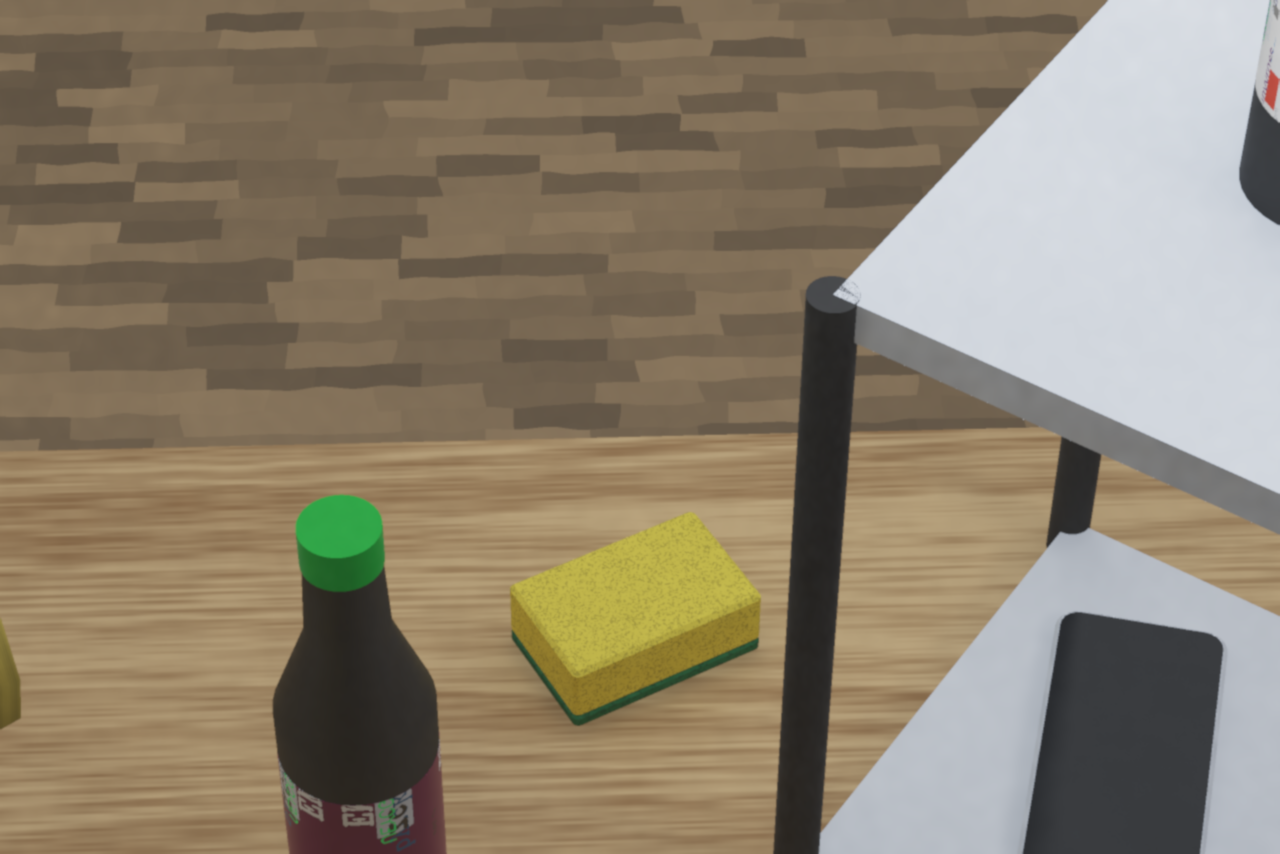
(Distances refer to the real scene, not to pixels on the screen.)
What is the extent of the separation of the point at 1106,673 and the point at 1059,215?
307 millimetres

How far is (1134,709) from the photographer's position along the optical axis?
1.290 meters

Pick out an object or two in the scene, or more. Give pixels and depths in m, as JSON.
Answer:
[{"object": "sponge", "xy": [634, 617], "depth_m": 1.312}]

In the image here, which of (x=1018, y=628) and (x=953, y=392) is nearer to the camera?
(x=1018, y=628)

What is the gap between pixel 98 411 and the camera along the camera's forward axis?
9.072 feet

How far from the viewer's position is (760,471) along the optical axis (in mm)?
1421

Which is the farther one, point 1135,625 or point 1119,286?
point 1135,625

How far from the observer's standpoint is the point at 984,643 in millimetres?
1326

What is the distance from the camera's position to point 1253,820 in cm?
126.0

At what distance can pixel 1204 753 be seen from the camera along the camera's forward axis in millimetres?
1273

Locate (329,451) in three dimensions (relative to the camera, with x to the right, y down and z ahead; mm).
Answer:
(-141, 11, 1428)

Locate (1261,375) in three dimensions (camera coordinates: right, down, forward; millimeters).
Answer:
(198, -16, 1001)

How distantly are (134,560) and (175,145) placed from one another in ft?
5.554

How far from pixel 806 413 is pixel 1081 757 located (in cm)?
28.3

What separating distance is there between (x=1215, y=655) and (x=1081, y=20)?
1940 mm

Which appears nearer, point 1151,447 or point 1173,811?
point 1151,447

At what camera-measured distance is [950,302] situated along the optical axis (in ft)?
3.361

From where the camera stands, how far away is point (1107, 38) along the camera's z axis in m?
1.124
